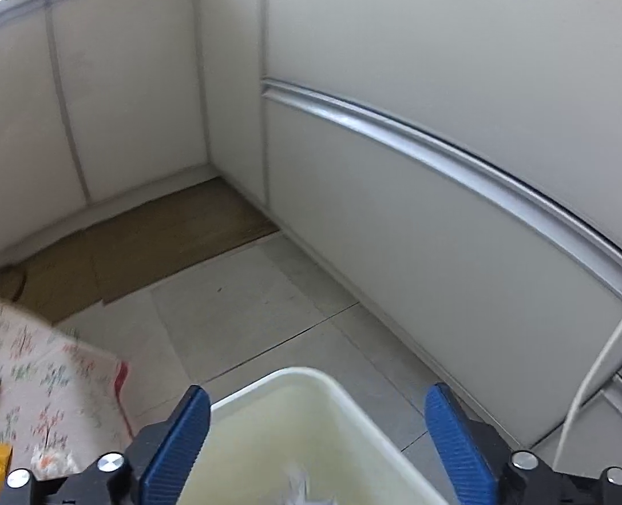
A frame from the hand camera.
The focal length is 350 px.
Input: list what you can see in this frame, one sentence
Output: There's a whitish bin, two blue gripper pads, a grey tiled floor with a brown flat sheet on it, pale wall panels with a silver rail, a white cable and a patterned white cloth with a red edge.
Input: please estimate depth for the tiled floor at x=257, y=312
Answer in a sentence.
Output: The image puts the tiled floor at x=257, y=312 at a depth of 27.9 in.
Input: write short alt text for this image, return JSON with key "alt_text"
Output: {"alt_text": "Two blue-padded gripper fingers above an open off-white container on a grey tiled floor, beside pale panels with a metal rail"}
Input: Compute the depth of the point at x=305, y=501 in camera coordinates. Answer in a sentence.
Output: From the lens, the point at x=305, y=501 is about 13.8 in away.
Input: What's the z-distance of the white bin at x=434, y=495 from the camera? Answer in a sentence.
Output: The range from the camera to the white bin at x=434, y=495 is 8.2 in.
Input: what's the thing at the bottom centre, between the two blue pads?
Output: It's an open off-white plastic bin with something clear or whitish inside.
